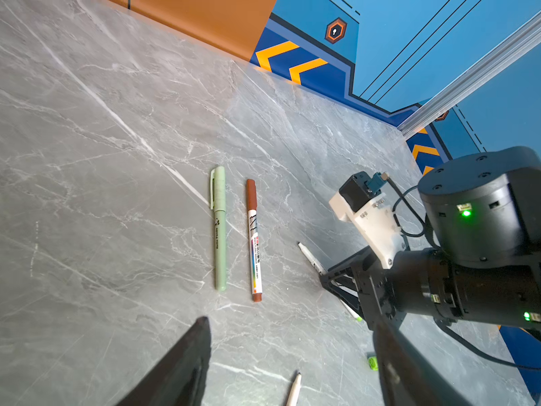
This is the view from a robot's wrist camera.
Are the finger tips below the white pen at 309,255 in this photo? Yes
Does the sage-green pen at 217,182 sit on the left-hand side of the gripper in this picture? Yes
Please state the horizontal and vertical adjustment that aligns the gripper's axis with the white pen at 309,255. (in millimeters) Right: 20 mm / down: 115 mm
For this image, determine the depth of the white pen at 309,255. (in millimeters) Approx. 308 mm
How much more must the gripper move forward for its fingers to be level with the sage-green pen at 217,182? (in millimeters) Approx. 190 mm
